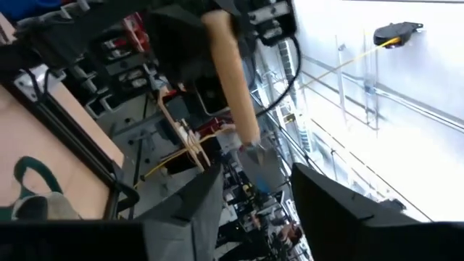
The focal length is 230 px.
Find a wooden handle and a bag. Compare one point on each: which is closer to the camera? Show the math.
Wooden handle: pixel (216, 20), depth ≈ 13.6 cm
Bag: pixel (47, 206), depth ≈ 25.9 cm
Comparison: 13.6 < 25.9
Answer: wooden handle
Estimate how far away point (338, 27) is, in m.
3.213
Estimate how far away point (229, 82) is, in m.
0.153
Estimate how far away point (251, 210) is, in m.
4.042
